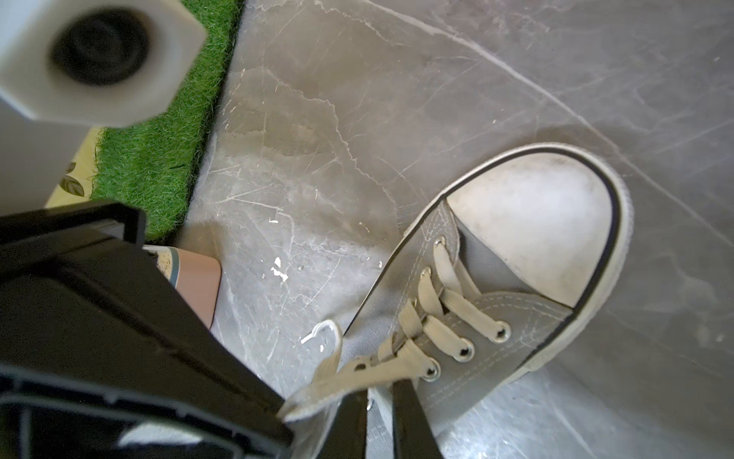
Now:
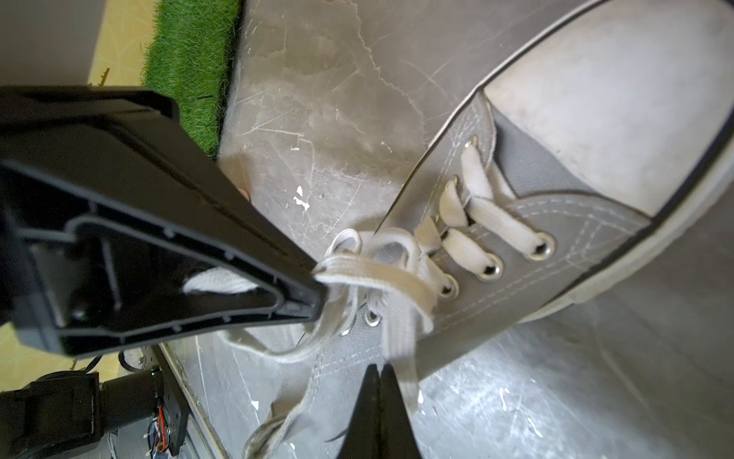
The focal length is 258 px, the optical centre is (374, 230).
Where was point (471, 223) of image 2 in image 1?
[446, 311]
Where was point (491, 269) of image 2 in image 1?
[465, 351]
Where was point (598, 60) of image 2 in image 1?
[524, 196]
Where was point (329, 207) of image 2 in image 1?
[309, 279]
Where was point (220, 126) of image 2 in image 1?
[190, 192]
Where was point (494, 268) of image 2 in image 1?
[467, 350]
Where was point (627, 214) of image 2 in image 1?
[557, 307]
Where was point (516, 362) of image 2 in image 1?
[490, 426]
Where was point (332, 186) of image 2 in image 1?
[311, 259]
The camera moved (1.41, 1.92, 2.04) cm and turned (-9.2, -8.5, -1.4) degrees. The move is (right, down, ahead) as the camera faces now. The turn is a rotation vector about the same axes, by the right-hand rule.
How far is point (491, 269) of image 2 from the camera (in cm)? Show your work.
Same point in image 1: (465, 351)
Lens distortion: small, but non-square pixels can throw off triangulation
Estimated depth ≈ 9.1 cm
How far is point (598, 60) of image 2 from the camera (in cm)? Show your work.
Same point in image 1: (524, 196)
Lens distortion: small, but non-square pixels can throw off triangulation
Estimated depth ≈ 7.9 cm
